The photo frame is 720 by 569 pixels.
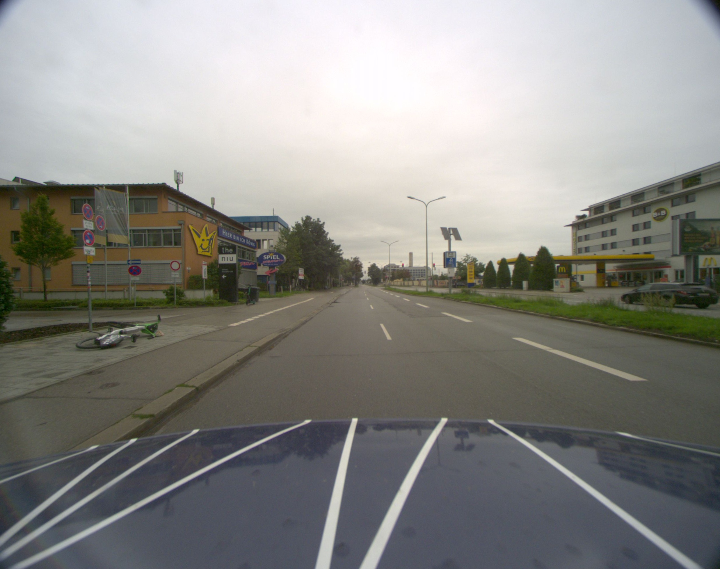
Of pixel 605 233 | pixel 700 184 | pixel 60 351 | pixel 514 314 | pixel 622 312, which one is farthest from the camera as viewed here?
pixel 605 233

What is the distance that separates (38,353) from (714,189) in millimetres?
68906

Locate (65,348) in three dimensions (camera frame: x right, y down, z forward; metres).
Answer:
(-6.71, 1.45, 5.90)

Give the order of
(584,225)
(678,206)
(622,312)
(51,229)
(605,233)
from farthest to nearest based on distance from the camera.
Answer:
(584,225) → (605,233) → (678,206) → (51,229) → (622,312)

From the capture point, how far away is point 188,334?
25.3 ft

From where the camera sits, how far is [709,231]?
21.3 meters

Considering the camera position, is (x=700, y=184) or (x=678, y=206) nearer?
(x=700, y=184)

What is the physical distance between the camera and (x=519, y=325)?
30.9ft

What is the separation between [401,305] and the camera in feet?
60.5

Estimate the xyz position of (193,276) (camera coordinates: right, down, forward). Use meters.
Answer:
(-15.03, -0.68, 23.50)

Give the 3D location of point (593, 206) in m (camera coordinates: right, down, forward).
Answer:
(51.76, -17.35, 60.14)

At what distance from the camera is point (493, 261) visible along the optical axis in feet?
173

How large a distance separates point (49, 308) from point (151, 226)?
11595mm

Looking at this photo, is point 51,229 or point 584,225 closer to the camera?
point 51,229

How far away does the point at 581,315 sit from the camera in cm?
932

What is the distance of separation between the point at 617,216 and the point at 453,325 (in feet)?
219

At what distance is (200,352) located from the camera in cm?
598

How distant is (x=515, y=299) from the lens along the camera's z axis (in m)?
14.7

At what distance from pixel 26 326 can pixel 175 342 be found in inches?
297

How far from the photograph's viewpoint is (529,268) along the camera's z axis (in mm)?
41999

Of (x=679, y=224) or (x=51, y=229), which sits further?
(x=679, y=224)

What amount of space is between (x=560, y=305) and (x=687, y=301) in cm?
844

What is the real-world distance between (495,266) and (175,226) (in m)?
51.9
